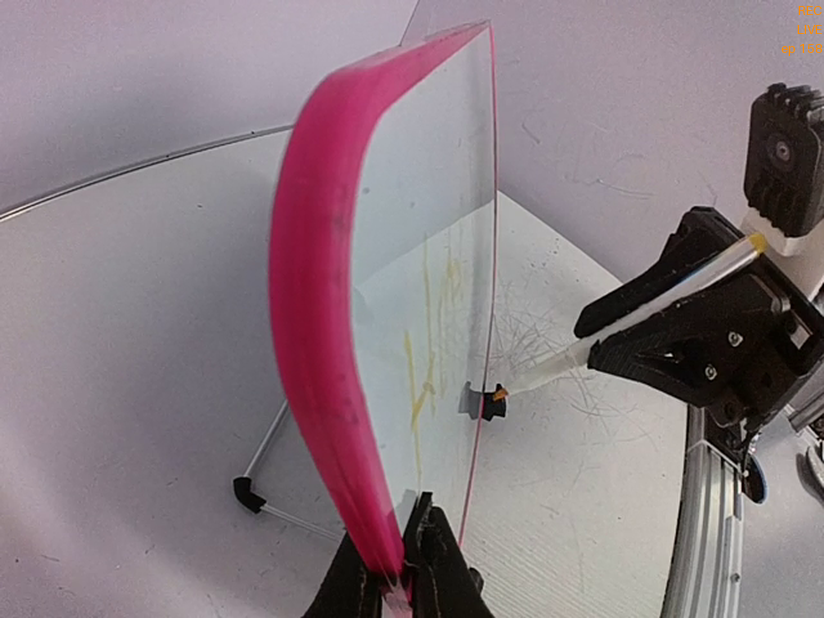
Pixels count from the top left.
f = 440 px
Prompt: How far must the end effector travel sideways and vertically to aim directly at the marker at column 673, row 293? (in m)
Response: right by 0.110 meters and up by 0.024 meters

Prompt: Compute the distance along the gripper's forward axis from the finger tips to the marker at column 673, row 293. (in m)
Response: 0.078 meters

